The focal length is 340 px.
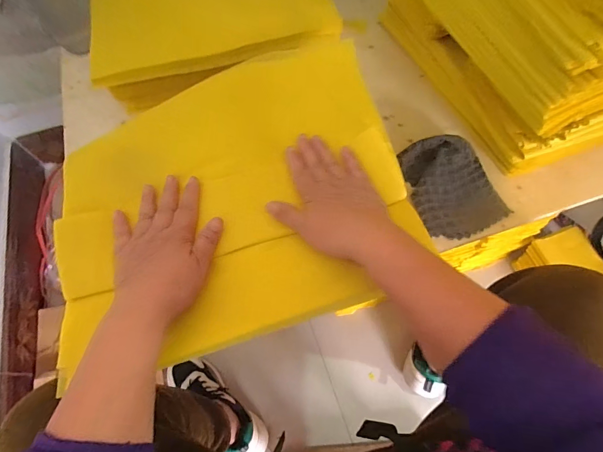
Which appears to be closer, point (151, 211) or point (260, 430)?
point (151, 211)

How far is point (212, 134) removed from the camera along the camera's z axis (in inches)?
15.90

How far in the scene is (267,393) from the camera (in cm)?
73.8

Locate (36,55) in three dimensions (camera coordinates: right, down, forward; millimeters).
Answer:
(-625, -402, 807)

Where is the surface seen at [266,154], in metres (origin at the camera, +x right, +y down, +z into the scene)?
(-0.040, -0.082, 0.393)

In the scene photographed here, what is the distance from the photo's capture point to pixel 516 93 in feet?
1.083

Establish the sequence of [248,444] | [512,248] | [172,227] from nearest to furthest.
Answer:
[172,227] → [248,444] → [512,248]

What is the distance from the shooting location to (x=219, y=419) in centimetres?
55.8

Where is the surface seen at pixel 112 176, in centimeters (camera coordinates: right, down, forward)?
(-21.7, -5.7, 39.4)

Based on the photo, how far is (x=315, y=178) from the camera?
14.56 inches

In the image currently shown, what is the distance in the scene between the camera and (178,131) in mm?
406

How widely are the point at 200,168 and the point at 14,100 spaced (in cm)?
84.8

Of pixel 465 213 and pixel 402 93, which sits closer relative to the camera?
pixel 465 213

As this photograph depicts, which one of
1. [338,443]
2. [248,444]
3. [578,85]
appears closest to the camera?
[578,85]

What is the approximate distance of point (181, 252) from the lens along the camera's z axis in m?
0.321

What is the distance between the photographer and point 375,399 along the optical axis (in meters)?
0.725

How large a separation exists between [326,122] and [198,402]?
448mm

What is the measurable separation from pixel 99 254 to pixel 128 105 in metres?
0.293

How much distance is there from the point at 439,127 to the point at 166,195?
390mm

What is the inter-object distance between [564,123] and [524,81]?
53 millimetres

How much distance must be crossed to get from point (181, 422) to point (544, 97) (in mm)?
559

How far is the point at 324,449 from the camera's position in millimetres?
701

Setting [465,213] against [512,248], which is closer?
[465,213]
